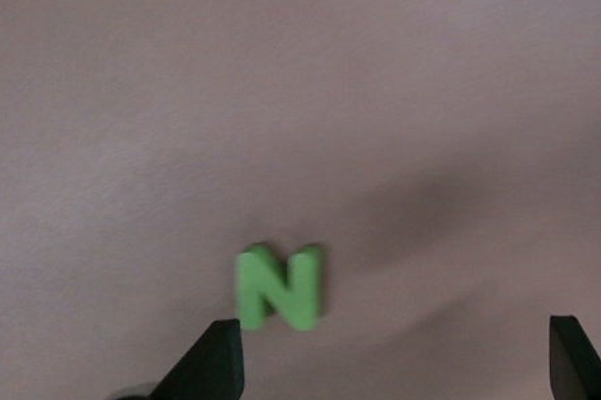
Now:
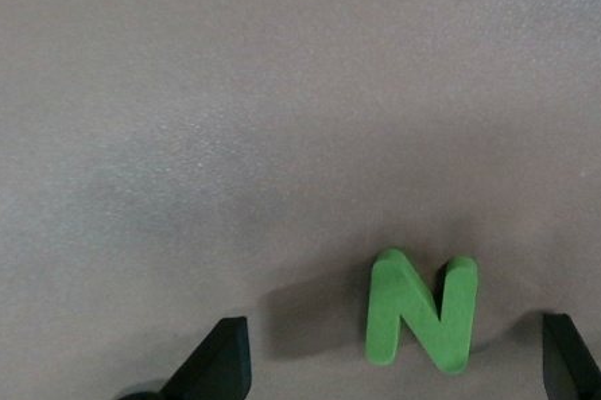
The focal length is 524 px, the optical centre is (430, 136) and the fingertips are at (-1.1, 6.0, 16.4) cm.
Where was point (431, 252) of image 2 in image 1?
[283, 244]
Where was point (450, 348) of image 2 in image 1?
[302, 312]
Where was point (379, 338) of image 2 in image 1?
[246, 310]
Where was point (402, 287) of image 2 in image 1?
[259, 272]
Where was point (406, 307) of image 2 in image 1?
[264, 286]
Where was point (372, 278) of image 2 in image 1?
[236, 268]
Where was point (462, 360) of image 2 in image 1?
[311, 320]
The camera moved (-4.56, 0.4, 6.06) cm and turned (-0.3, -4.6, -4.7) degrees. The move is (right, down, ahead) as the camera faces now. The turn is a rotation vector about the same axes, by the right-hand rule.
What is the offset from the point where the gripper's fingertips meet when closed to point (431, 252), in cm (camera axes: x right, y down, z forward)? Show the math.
Match in image 1: (283, 244)
Lens distortion: small
With the camera's turn undone = (283, 244) rotated by (0.3, 4.6, 4.7) degrees = (320, 229)
Parallax in x = 320 - 431 = -111 px
Pixels from centre = 320 - 430 = -110 px
Depth = (focal length * move right - pixels from centre * move ahead) / parallax = (524 * (-4.56) - (-110) * 6.06) / (-111) = (-2389.44 - (-666.6)) / (-111) = -1722.84 / (-111) = 15.5 cm
Right of the camera = (x - centre x) * depth / focal length = (431 - 430) * 15.5 / 524 = 0.0 cm
Down from the camera = (y - centre y) * depth / focal length = (252 - 136) * 15.5 / 524 = 3.4 cm
From the fingertips = (right, down, depth) - fingertips = (0.0, 3.4, 15.5) - (-1.1, 6.0, 16.4) = (1.1, -2.6, -0.9) cm
Between the fingers? no
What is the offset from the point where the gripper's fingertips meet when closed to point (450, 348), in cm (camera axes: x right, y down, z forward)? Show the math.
Match in image 1: (302, 312)
Lens distortion: small
With the camera's turn undone = (302, 312) rotated by (0.3, 4.6, 4.7) degrees = (332, 297)
Parallax in x = 332 - 450 = -118 px
Pixels from centre = 332 - 430 = -98 px
Depth = (focal length * move right - pixels from centre * move ahead) / parallax = (524 * (-4.56) - (-98) * 6.06) / (-118) = (-2389.44 - (-593.88)) / (-118) = -1795.56 / (-118) = 15.2 cm
Right of the camera = (x - centre x) * depth / focal length = (450 - 430) * 15.2 / 524 = 0.6 cm
Down from the camera = (y - centre y) * depth / focal length = (348 - 136) * 15.2 / 524 = 6.1 cm
From the fingertips = (right, down, depth) - fingertips = (0.6, 6.1, 15.2) - (-1.1, 6.0, 16.4) = (1.7, 0.1, -1.2) cm
Between the fingers? yes
